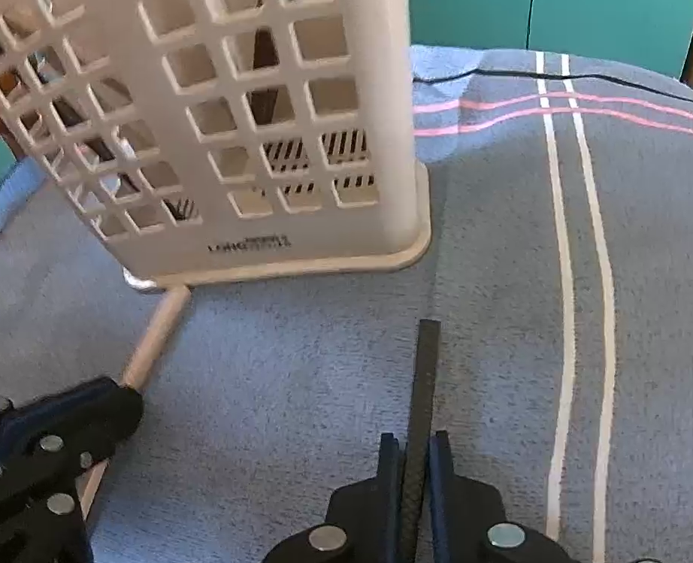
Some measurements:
### Give me the range from the camera to the surface at (81, 304).
(1) 54.1 cm (2) 19.6 cm (3) 32.6 cm (4) 89.7 cm
2

### Out of the surface at (482, 92) and the surface at (523, 543), which one is the farther away?
(1) the surface at (523, 543) (2) the surface at (482, 92)
2

### Is the surface at (397, 129) in excess of 6 cm from the lens?
(1) Yes (2) No
1

### Of the two, the surface at (513, 171) and the surface at (253, 546), which is closest to the camera?
(1) the surface at (253, 546) (2) the surface at (513, 171)
1

